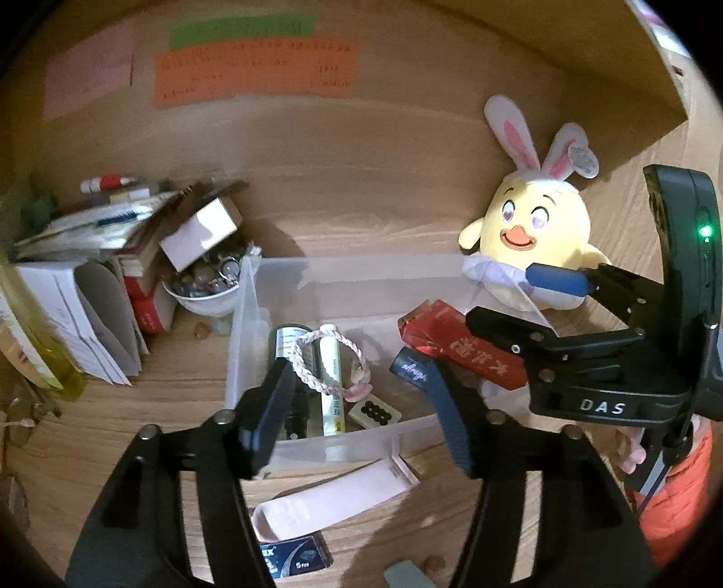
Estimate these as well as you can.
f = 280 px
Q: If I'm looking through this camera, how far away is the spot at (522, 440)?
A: 62 mm
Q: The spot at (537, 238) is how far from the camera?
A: 263 mm
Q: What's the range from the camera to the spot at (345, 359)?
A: 221 mm
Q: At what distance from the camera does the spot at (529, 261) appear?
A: 273 mm
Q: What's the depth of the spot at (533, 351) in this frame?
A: 108 mm
